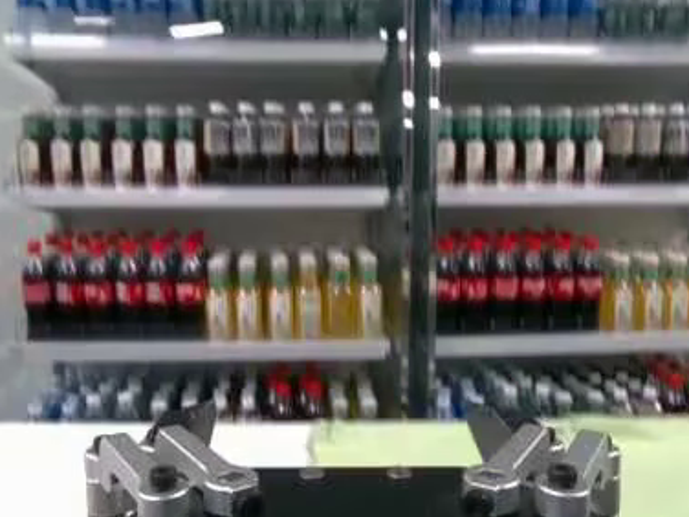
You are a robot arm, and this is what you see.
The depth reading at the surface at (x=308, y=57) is one hundred seventeen centimetres.
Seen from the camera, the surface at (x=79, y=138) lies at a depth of one hundred fifteen centimetres.
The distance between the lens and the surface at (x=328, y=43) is one hundred seventeen centimetres.
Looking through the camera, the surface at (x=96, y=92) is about one hundred thirty-two centimetres away.
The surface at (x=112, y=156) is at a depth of one hundred fourteen centimetres.
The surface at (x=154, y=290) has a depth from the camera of one hundred sixteen centimetres.
